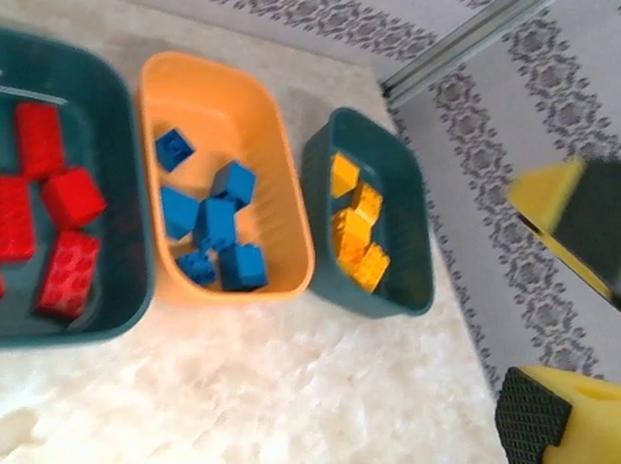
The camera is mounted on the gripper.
1. Robot, how far are your fingertips from the blue lego at (235, 180)?
[A] 21 cm
[B] 5 cm
[C] 43 cm
[D] 11 cm
C
